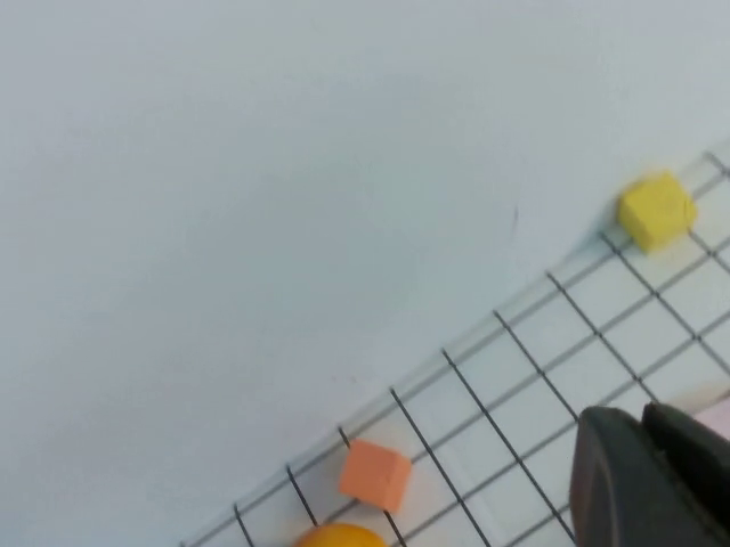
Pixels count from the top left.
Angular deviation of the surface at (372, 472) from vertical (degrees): 87
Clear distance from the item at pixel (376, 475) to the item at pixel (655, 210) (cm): 24
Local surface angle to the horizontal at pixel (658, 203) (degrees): 4
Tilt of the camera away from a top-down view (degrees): 32
